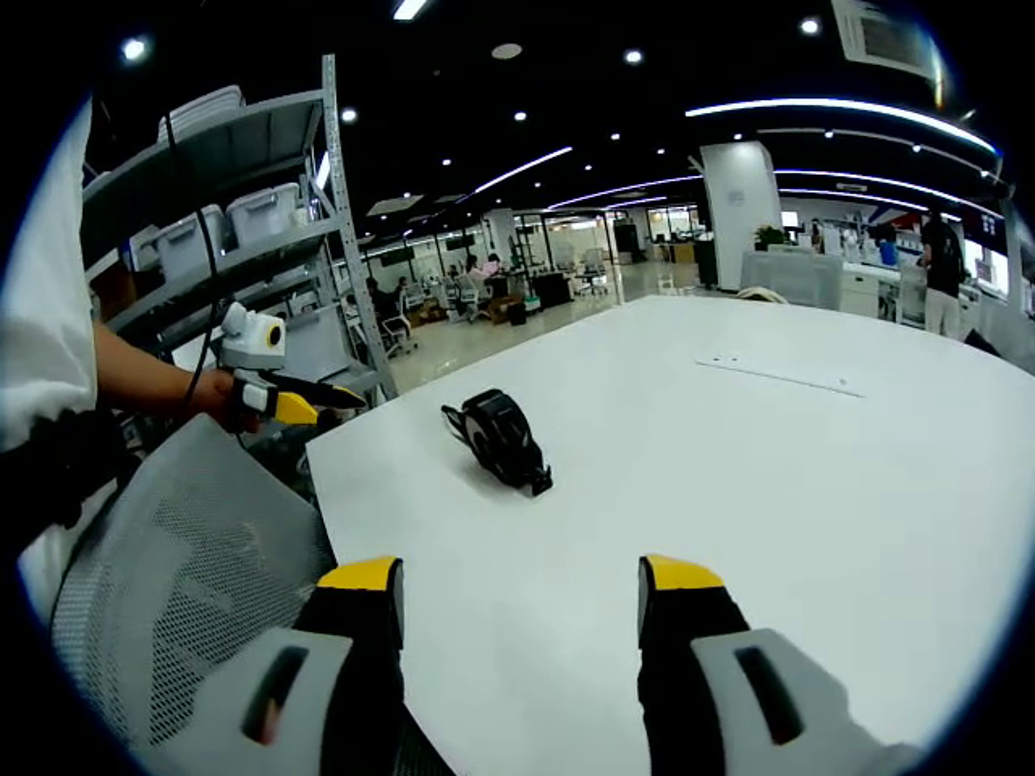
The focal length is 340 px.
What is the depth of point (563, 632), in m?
0.18
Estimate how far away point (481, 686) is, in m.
0.15
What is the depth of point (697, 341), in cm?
61.5
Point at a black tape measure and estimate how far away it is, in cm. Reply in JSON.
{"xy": [490, 421], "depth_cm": 31.9}
